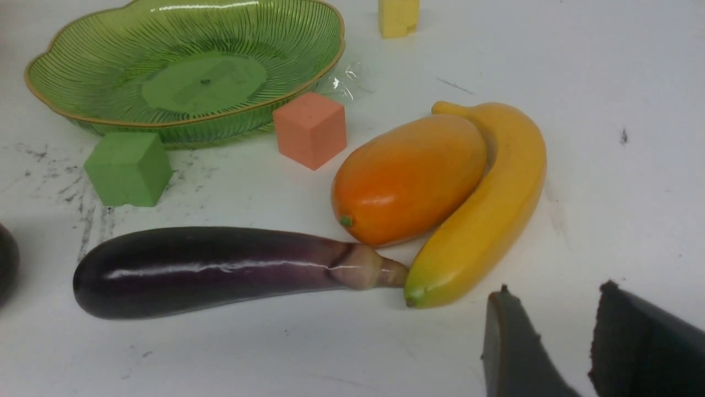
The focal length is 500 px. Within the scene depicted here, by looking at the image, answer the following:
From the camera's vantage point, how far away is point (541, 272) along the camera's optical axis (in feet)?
0.91

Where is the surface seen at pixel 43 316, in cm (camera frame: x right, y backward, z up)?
(-16.9, -26.6, -5.8)

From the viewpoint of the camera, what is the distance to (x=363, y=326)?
0.26 m

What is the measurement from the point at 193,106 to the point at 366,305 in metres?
0.24

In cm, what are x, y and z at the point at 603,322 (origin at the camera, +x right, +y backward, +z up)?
(5.1, -10.6, -2.4)

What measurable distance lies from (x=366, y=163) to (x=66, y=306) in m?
0.18

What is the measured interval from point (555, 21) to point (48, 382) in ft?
1.69

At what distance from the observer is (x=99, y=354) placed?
24.9 cm

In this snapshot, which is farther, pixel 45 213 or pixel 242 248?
pixel 45 213

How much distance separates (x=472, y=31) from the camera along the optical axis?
0.50 m

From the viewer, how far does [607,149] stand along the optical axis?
35.5 centimetres

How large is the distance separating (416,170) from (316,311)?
3.63 inches

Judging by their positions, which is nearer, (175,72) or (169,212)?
(169,212)

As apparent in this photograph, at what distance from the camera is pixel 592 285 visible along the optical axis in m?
0.27

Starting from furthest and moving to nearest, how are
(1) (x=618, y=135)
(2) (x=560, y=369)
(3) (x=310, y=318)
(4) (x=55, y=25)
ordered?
(4) (x=55, y=25) > (1) (x=618, y=135) > (3) (x=310, y=318) > (2) (x=560, y=369)

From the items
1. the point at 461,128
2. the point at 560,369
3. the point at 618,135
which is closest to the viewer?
the point at 560,369

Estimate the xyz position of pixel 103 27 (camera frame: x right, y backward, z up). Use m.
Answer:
(-0.234, -0.453, 0.162)

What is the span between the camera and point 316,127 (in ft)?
1.08

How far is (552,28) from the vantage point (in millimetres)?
497

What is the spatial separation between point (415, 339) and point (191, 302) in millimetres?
112

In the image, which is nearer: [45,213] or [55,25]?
[45,213]

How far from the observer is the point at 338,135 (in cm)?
35.1

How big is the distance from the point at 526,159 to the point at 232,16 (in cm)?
32.6
